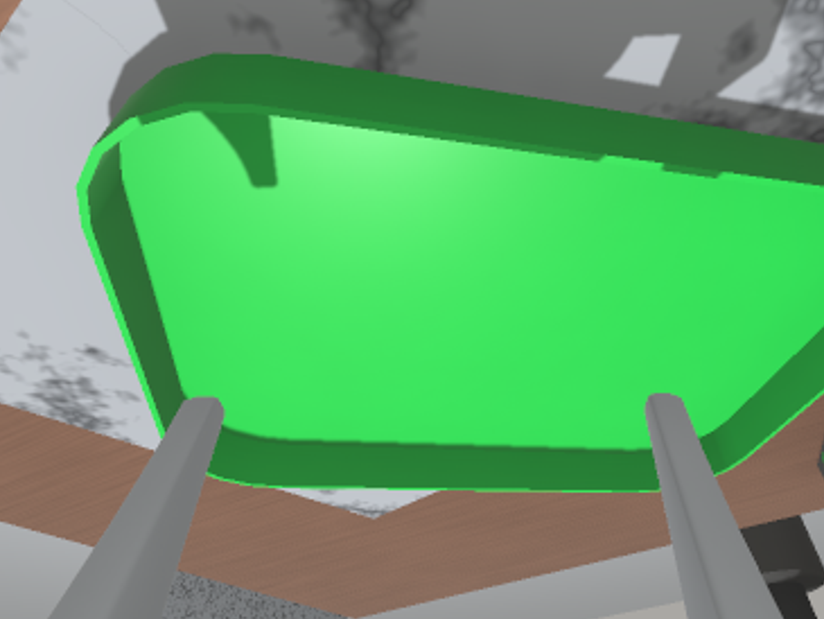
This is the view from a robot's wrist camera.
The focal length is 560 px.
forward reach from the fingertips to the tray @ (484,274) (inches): 2.3
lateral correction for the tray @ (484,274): right
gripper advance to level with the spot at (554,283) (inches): 2.4
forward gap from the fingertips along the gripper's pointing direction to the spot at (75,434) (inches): 2.2
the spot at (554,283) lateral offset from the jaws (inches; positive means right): 1.3
